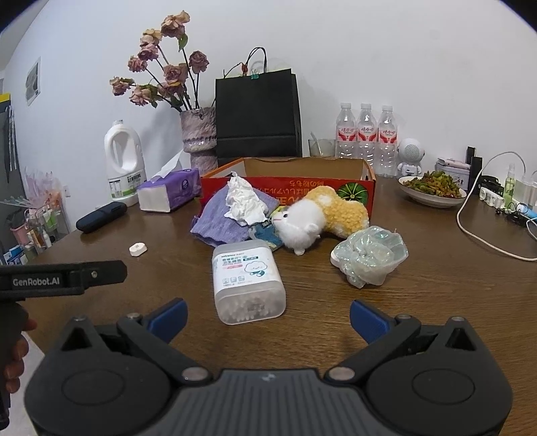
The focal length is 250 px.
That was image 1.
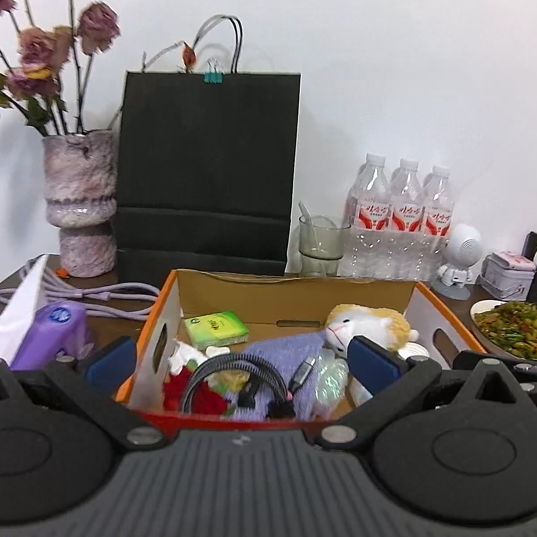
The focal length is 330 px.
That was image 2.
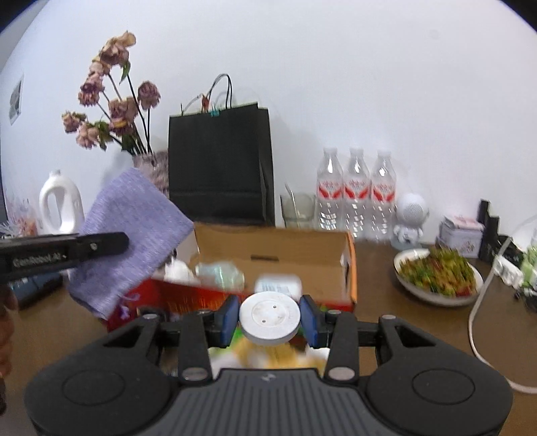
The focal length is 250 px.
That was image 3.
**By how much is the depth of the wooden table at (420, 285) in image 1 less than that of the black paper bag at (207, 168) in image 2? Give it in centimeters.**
19.5

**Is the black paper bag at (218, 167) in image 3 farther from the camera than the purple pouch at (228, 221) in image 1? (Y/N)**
Y.

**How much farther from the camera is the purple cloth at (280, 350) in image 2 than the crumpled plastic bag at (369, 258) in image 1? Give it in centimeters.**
7.0

